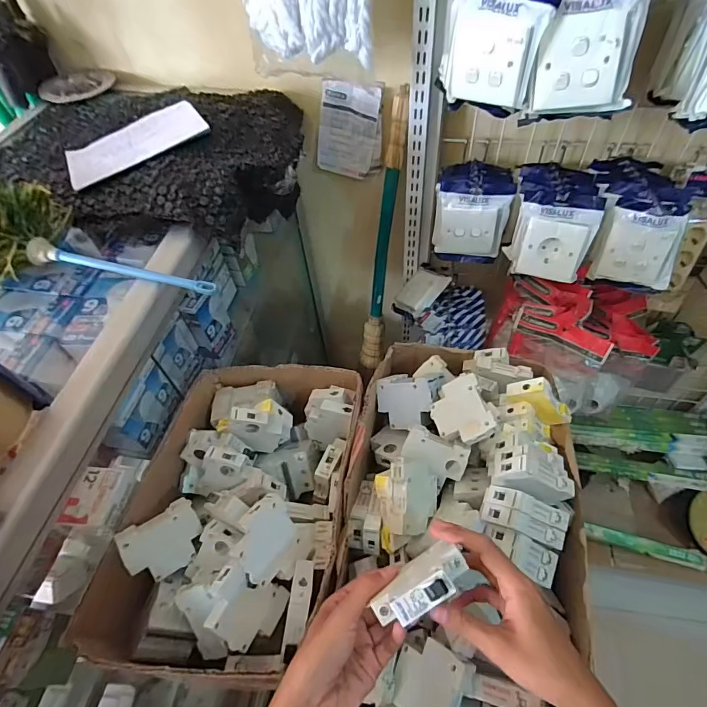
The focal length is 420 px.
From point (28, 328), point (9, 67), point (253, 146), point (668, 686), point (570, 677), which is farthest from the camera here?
point (668, 686)

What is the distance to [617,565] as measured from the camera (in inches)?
44.20

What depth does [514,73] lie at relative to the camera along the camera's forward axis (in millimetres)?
494

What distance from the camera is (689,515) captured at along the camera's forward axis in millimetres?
1117

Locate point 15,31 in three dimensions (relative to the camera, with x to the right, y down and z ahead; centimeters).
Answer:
(-54.6, -52.2, 75.2)

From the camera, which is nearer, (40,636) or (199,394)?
(40,636)

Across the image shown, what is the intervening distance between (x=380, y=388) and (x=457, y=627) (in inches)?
11.94

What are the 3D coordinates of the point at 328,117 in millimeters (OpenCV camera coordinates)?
(-41, -431, 801)

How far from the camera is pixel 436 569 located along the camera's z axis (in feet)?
0.949

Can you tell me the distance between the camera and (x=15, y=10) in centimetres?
77.0

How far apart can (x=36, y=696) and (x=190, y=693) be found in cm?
43.1

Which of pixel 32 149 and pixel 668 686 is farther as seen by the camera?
pixel 668 686

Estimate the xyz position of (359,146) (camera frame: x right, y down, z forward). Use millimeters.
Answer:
(15, -392, 827)

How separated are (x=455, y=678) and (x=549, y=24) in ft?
2.104

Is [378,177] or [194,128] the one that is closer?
[194,128]

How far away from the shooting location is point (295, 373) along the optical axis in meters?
0.573

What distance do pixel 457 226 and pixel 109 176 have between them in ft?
1.635

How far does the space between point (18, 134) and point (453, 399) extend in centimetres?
78.0

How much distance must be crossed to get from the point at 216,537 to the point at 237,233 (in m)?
0.368

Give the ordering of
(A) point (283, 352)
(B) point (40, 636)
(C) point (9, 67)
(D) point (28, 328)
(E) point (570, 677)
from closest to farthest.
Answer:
(E) point (570, 677), (B) point (40, 636), (D) point (28, 328), (C) point (9, 67), (A) point (283, 352)

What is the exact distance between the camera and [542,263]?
66.3cm

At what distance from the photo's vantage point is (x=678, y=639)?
4.252 feet

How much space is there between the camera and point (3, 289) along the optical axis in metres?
0.596
